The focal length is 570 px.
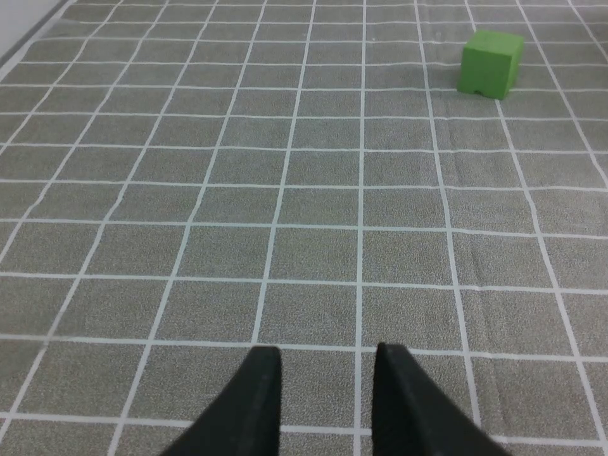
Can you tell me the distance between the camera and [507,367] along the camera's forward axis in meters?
0.250

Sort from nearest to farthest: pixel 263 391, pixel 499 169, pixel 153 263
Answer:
pixel 263 391
pixel 153 263
pixel 499 169

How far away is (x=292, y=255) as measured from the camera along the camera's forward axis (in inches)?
11.96

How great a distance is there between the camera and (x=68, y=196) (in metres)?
0.347

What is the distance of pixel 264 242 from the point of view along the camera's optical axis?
31.3 centimetres

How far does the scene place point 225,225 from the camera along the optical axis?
0.324 m

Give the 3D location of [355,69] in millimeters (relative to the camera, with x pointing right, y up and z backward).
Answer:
(41, 125, -456)

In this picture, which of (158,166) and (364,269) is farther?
(158,166)

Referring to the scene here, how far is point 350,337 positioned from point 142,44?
359 millimetres

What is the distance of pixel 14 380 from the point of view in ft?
0.827

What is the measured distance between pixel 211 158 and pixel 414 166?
0.428 ft

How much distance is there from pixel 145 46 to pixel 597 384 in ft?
1.408

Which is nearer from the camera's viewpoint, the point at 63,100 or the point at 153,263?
the point at 153,263

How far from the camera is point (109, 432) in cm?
23.2

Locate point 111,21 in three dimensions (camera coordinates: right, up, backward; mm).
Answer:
(-181, 193, -541)

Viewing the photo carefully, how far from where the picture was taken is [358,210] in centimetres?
33.0

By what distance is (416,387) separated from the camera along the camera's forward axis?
0.094 metres

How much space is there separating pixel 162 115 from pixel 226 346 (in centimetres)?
21.4

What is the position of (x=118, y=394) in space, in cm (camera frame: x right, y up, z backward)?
(-7.9, -7.1, -24.5)

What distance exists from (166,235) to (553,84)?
305 mm

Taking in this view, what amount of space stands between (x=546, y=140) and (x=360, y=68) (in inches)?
6.16

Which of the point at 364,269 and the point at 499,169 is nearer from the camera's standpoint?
the point at 364,269

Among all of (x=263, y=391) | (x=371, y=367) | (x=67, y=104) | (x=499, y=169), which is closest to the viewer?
(x=263, y=391)
